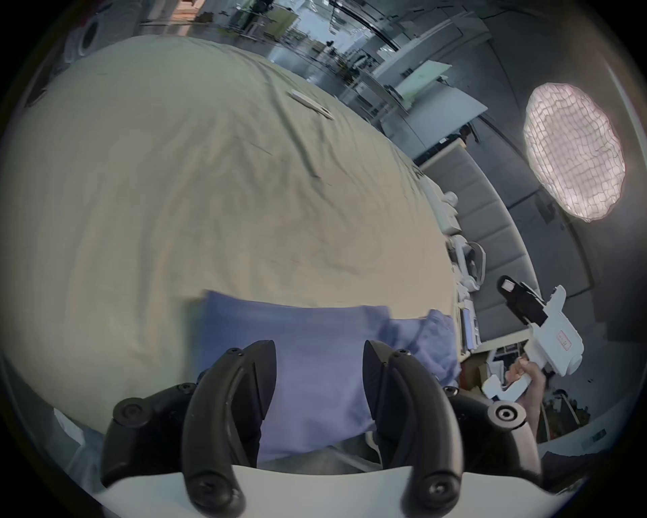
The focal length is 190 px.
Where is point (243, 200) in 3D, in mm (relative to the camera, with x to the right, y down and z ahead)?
(-95, -71, 207)

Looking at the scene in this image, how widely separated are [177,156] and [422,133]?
347.4cm

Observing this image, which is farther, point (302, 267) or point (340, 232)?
point (340, 232)

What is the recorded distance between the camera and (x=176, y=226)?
146 mm

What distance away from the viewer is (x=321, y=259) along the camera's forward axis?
24.9 cm

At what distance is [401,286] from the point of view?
351mm

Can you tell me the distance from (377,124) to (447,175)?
142.51 inches

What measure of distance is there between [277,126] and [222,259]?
0.979 ft

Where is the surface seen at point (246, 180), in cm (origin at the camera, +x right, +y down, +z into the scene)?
(-9.9, -10.1, 21.9)

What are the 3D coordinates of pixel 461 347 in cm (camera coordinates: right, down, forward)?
(43.5, 27.6, 46.3)

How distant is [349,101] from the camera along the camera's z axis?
282.0 centimetres

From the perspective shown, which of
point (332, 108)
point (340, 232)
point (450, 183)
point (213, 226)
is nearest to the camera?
point (213, 226)

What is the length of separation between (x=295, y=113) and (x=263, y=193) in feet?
1.05

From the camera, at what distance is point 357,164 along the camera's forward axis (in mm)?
452

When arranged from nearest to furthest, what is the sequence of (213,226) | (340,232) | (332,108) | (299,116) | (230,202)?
(213,226) < (230,202) < (340,232) < (299,116) < (332,108)

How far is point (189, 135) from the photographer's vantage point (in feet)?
0.60

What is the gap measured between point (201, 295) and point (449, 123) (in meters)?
3.40

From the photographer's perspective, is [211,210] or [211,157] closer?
[211,210]

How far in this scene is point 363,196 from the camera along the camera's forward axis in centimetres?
39.7

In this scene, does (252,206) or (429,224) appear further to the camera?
(429,224)

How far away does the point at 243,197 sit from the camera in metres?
0.21

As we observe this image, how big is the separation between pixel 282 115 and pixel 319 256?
1.117 feet

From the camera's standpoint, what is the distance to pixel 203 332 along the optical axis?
0.411ft
